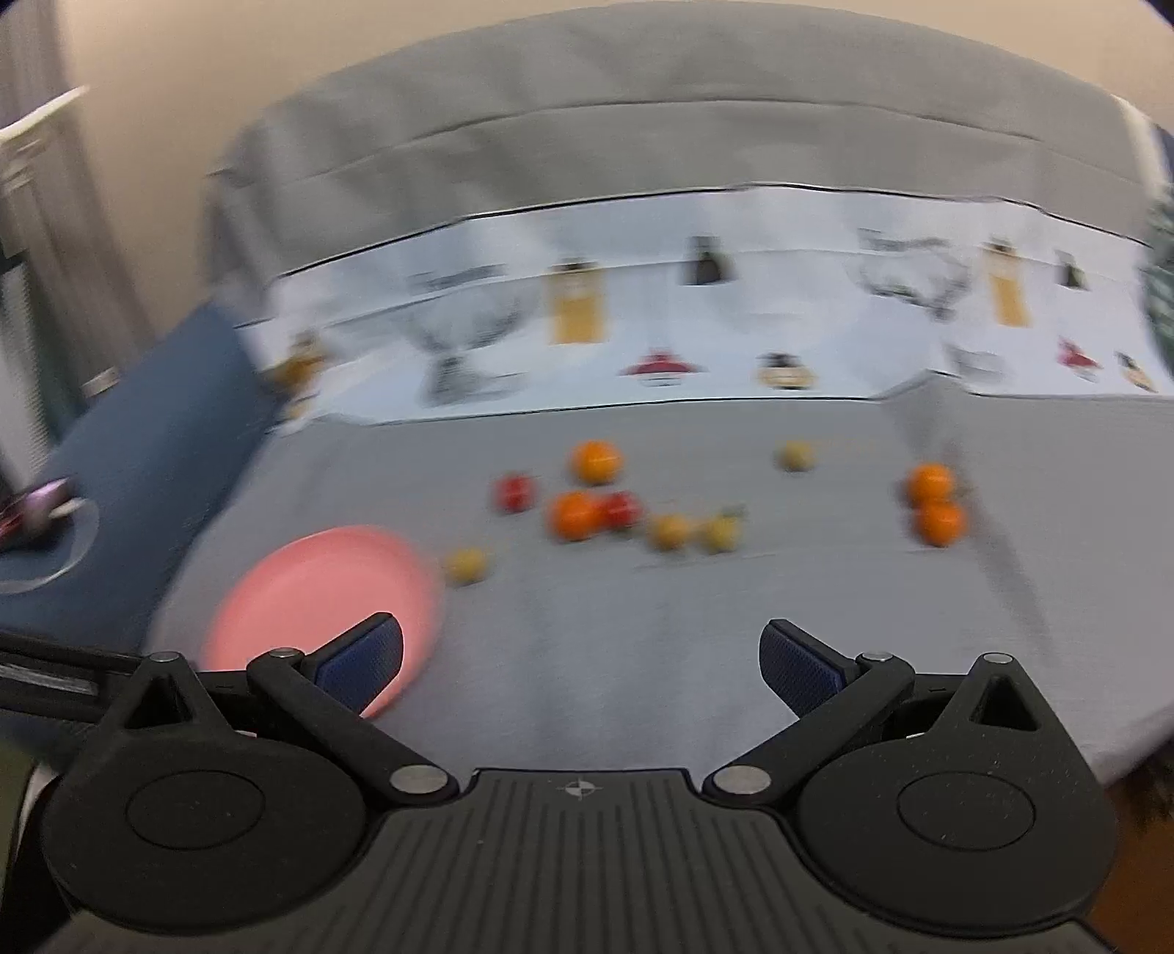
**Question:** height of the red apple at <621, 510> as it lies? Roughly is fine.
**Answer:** 18 mm

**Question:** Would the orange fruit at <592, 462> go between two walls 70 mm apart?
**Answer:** yes

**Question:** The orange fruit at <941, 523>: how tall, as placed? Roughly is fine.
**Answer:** 21 mm

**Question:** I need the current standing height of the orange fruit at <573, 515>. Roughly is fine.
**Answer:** 22 mm

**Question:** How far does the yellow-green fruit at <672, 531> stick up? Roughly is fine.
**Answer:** 16 mm

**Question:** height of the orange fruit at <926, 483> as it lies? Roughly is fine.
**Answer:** 27 mm

